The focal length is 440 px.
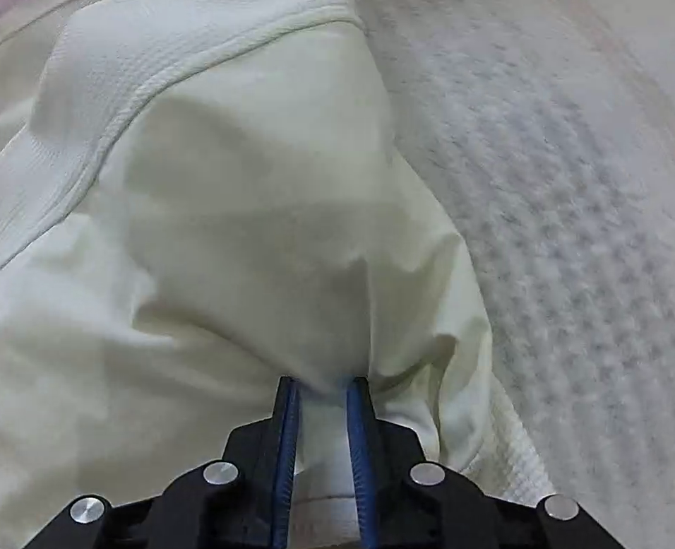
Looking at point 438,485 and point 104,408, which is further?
point 104,408

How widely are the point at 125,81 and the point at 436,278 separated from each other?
0.349ft

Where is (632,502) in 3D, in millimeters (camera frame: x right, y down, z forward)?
(96, 72, 101)

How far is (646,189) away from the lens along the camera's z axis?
0.406 feet

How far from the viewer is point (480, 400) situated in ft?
0.332

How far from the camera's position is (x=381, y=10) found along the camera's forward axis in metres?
0.162

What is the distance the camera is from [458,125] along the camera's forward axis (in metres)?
0.142

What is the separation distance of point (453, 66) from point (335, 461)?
142 mm

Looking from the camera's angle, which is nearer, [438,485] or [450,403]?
[438,485]

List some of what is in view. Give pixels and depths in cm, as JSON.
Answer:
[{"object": "bed", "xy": [591, 212], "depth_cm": 12.6}, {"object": "jacket", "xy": [151, 218], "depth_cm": 10.9}]

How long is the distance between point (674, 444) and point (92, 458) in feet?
0.601

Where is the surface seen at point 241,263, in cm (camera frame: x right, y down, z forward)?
(-2.3, -0.3, 10.5)

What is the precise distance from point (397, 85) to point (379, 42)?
24 mm

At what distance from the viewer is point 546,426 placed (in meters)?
0.115

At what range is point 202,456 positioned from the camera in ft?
0.364

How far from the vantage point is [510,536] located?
0.209 feet

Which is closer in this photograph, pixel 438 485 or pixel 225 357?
pixel 438 485

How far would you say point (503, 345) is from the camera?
0.126m
